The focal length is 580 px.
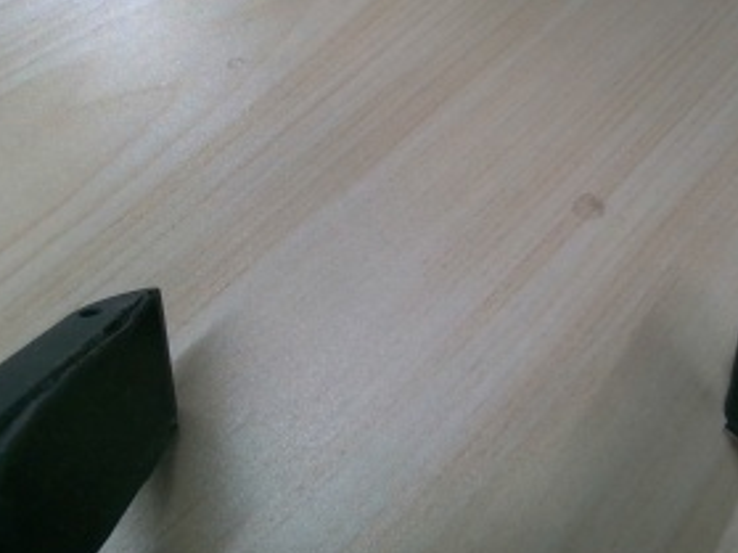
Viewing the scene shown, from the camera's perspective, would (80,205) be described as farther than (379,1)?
No

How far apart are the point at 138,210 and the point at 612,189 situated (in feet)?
0.322

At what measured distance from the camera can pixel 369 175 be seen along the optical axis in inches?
4.80

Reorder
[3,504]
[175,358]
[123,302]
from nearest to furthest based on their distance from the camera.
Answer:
[3,504] → [123,302] → [175,358]

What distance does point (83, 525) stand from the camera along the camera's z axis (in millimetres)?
66

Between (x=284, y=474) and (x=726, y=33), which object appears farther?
(x=726, y=33)

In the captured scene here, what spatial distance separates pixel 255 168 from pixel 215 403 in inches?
2.00

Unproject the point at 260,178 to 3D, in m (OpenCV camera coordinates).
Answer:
(-0.023, -0.021, 0.123)

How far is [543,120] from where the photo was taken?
12.6 centimetres

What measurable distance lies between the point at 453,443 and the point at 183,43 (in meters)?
0.112

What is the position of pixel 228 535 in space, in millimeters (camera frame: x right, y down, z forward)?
(-22, 41, 92)

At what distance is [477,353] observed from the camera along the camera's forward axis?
0.338 feet

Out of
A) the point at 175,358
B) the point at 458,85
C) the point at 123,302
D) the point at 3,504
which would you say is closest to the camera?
the point at 3,504

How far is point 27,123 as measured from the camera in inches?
5.20

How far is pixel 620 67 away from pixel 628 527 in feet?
0.330

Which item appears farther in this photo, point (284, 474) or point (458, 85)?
point (458, 85)

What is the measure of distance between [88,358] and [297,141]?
73 mm

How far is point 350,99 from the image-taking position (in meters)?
0.131

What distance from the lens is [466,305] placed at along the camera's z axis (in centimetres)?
10.7

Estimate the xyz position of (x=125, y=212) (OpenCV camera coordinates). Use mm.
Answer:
(-50, -13, 120)

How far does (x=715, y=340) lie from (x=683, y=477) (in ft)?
0.086

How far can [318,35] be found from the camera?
0.140 m

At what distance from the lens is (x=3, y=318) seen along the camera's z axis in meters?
0.111
